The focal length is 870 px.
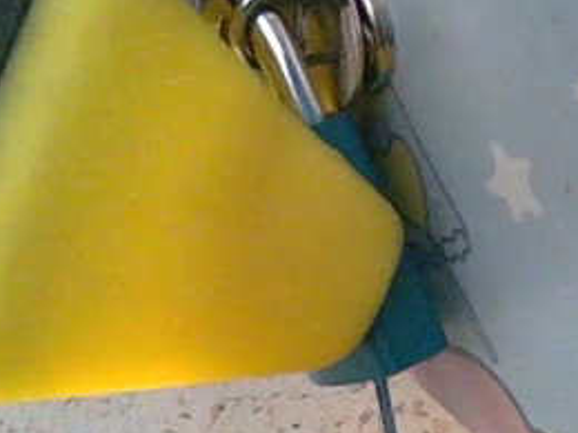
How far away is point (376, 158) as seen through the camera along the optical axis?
89 millimetres

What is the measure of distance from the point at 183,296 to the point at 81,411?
0.165m

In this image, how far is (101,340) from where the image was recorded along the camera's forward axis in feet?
0.210

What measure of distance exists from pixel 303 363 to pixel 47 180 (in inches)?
1.12

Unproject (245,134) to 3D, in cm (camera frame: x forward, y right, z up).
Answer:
(6.7, -0.3, 0.6)

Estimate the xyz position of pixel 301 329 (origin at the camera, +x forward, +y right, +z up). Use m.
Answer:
(0.075, 0.001, -0.010)

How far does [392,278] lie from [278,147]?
0.023 metres

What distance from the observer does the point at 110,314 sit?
6.4cm

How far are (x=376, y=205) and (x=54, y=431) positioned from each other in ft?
0.547

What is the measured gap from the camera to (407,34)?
0.076m

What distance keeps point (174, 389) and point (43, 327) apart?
0.151 meters

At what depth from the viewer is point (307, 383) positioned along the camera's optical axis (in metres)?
0.189

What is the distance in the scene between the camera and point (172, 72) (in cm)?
6.3

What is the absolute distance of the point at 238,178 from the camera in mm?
68

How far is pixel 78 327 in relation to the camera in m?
0.063

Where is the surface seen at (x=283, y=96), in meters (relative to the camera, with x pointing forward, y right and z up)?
(0.086, 0.000, 0.012)

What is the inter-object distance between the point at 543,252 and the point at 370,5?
27 mm

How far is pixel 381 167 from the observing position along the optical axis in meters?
0.089
